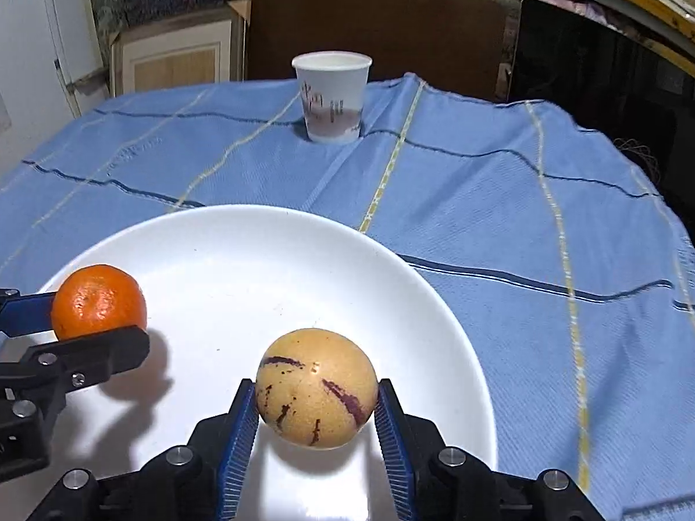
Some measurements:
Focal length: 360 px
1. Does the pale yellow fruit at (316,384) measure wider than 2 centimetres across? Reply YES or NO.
YES
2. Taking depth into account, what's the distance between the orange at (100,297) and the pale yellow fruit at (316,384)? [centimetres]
9.5 centimetres
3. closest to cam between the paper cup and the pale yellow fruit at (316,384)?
the pale yellow fruit
